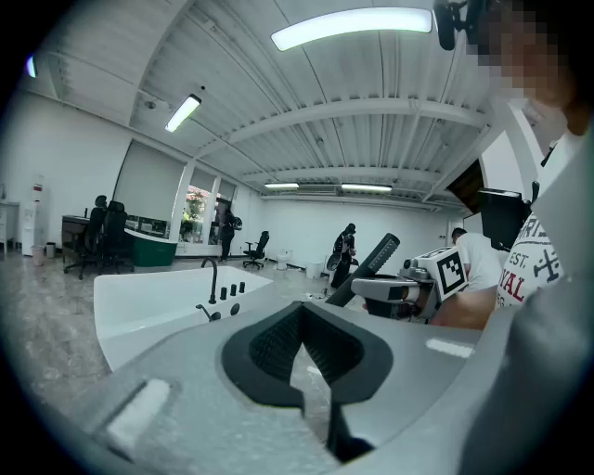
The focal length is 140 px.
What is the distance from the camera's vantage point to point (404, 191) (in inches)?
127.78

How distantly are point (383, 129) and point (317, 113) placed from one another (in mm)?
1009

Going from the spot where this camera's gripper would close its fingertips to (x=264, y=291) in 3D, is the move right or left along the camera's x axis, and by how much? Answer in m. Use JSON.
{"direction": "left", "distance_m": 0.330}

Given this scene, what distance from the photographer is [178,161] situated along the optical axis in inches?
105.71

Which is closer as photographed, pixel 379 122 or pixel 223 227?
pixel 379 122

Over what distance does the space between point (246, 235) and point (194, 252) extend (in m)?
1.969

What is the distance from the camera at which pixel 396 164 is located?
2315 millimetres

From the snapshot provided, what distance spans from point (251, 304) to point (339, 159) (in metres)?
2.966

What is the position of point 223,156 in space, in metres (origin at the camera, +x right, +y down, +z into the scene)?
(-1.913, -2.016, 3.106)

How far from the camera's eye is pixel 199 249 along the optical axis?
11.587 ft

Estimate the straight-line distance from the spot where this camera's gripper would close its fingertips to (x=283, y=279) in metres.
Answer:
3.454

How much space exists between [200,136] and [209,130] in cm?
75.2

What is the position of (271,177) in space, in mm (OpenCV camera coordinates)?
(-729, -1600, 3765)

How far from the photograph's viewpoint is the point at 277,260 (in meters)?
4.453

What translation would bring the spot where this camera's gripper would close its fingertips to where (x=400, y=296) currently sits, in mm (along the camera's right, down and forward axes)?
(145, 39, 60)

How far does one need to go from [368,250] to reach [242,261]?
3991mm

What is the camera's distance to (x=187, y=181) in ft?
9.658

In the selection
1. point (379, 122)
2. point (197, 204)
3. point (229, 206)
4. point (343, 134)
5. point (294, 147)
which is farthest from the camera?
point (229, 206)

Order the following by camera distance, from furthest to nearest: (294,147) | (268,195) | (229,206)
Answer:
(268,195)
(229,206)
(294,147)

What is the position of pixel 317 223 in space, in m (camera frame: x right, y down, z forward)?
(0.681, -0.367, 4.590)

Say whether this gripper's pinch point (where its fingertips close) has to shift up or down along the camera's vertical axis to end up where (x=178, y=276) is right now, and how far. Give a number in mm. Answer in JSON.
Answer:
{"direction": "down", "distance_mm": 355}

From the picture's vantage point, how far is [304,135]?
2.149 metres

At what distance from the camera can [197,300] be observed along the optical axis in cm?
78.4

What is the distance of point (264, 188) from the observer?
202.44 inches

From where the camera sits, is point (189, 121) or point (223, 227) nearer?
point (189, 121)

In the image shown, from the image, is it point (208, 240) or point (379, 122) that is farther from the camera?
point (208, 240)

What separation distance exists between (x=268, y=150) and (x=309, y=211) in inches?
97.37
